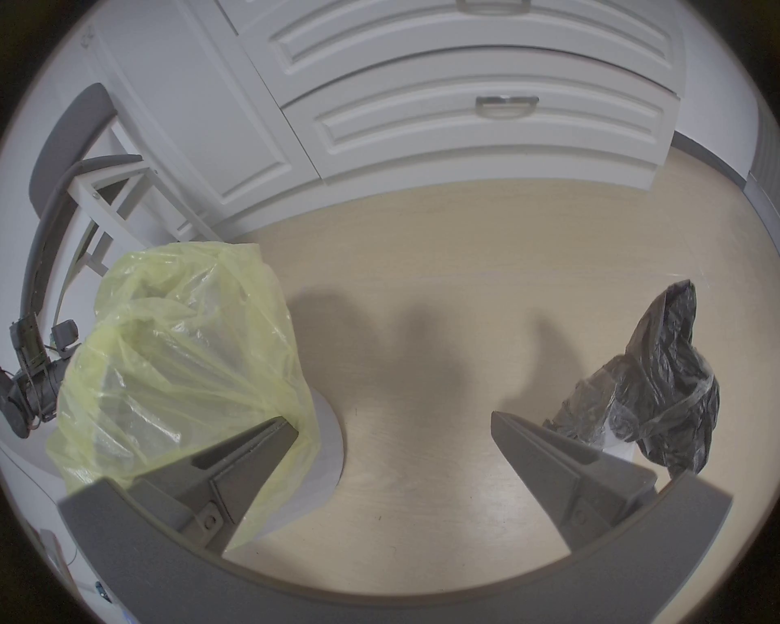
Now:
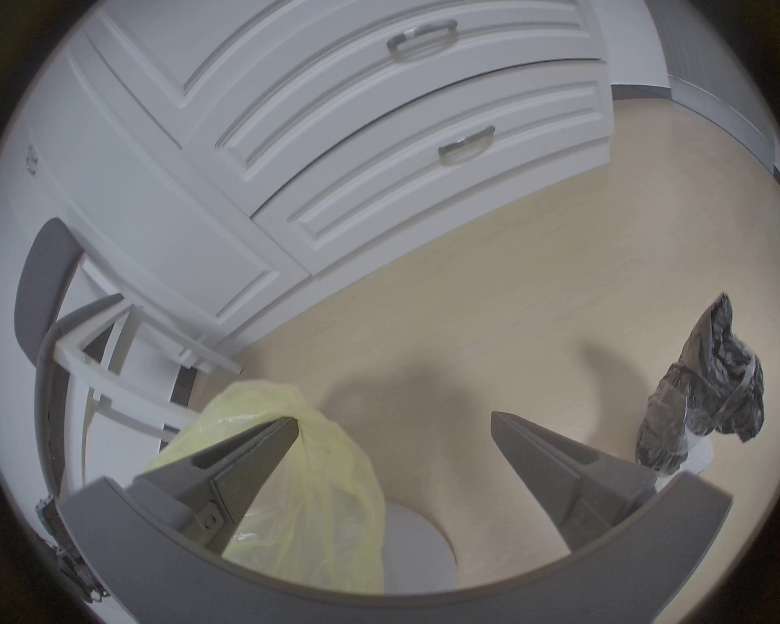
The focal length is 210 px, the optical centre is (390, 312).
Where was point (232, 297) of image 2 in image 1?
[242, 181]
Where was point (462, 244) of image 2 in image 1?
[469, 194]
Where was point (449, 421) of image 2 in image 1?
[390, 333]
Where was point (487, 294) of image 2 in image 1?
[471, 241]
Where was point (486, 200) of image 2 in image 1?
[509, 164]
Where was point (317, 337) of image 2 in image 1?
[308, 237]
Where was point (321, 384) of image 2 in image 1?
[296, 276]
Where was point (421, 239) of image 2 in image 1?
[435, 178]
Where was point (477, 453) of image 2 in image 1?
[401, 369]
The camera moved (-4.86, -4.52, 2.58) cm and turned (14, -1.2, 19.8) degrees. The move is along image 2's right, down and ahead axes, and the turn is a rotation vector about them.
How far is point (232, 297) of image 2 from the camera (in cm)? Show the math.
Same point in image 1: (242, 181)
Lens distortion: too large to triangulate
Estimated depth ≈ 46.1 cm
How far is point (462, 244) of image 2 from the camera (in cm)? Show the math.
Same point in image 1: (469, 194)
Lens distortion: too large to triangulate
Estimated depth ≈ 39.5 cm
